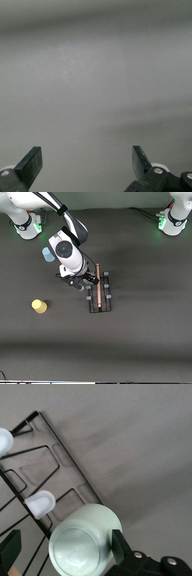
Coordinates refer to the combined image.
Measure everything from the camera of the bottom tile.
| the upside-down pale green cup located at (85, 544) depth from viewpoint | 14 centimeters |
